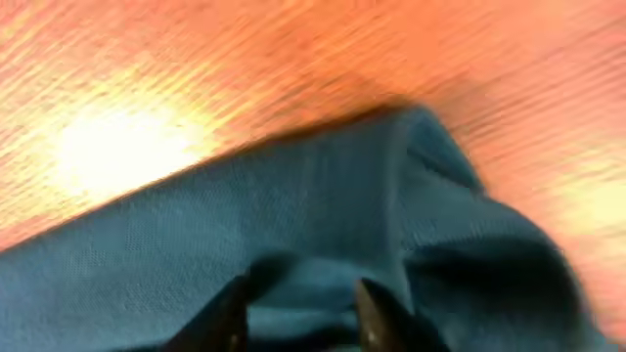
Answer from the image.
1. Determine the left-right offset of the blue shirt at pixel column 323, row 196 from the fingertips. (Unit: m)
I need to move sideways to line up with the blue shirt at pixel column 323, row 196, and the move is 0.004 m right.
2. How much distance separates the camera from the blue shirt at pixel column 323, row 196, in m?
Along the camera's viewing axis, the blue shirt at pixel column 323, row 196 is 0.090 m out.
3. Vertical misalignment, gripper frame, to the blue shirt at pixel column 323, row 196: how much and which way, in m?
Viewed through the wrist-mounted camera, the blue shirt at pixel column 323, row 196 is displaced vertically from the gripper's boresight by 0.028 m up.
